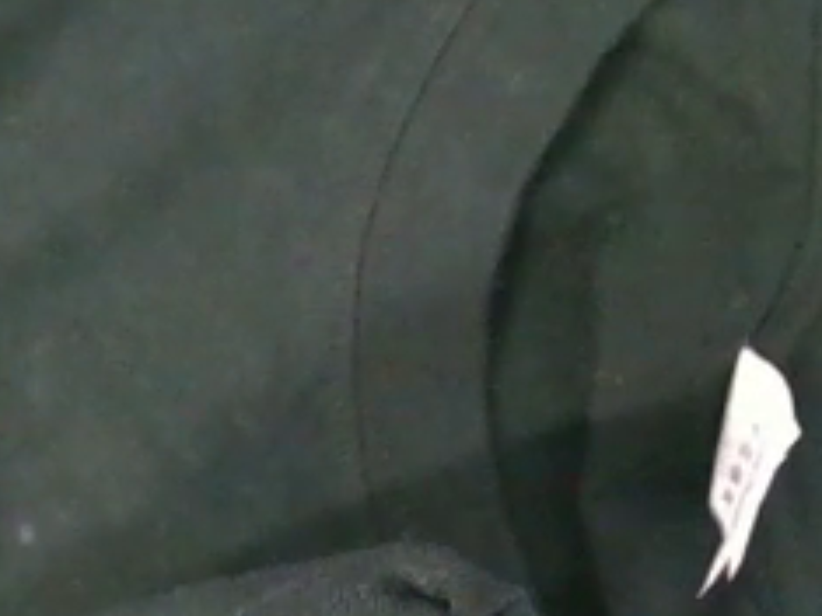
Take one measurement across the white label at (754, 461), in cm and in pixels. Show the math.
True span ≈ 3.4 cm
Opposite edges: (732, 574), (773, 368)
Apparent span = √((773 - 732)² + (574 - 368)²) = 210 px
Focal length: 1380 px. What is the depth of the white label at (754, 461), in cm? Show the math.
Distance = focal length × true span / apparent span = 1380 × 3.4 / 210 = 22.3 cm
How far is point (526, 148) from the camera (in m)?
0.211
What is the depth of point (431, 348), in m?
0.223
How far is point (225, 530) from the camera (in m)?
0.233
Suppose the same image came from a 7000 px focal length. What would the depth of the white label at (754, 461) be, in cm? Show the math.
Distance = focal length × true span / apparent span = 7000 × 3.4 / 210 = 113.3 cm
